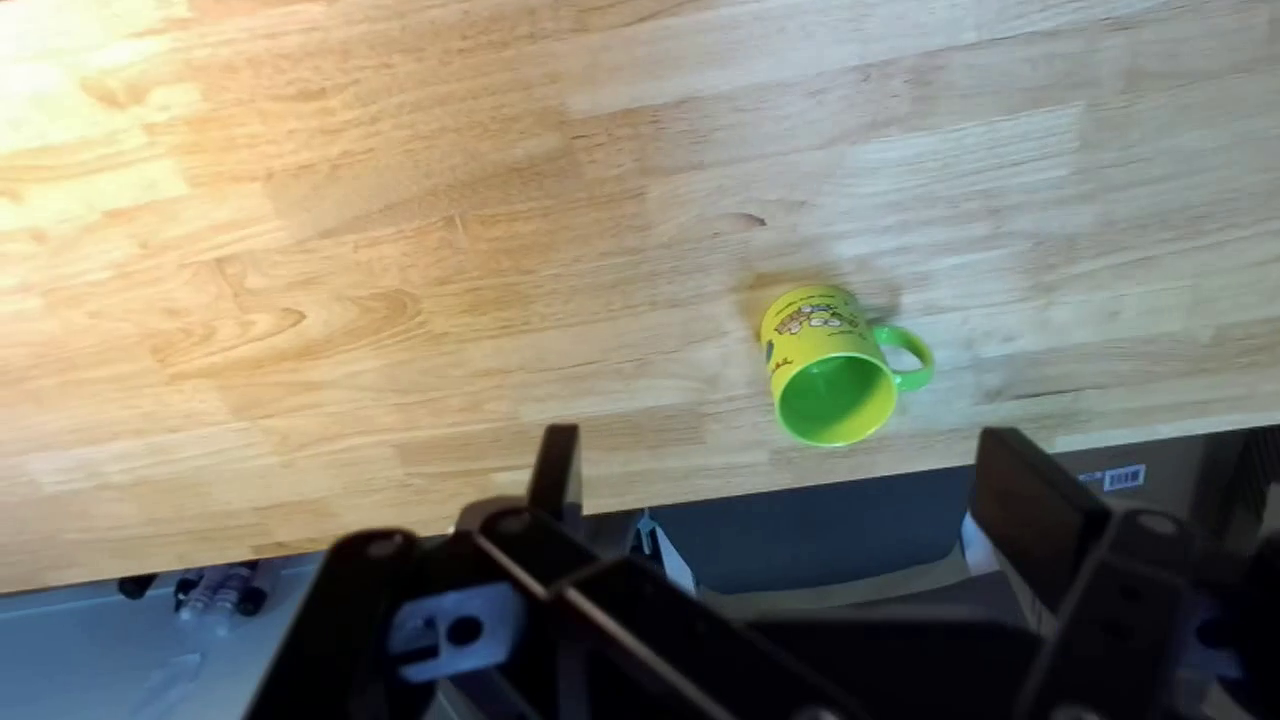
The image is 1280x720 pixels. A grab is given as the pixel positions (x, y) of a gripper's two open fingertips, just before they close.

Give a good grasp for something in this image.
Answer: [[762, 361], [889, 342]]

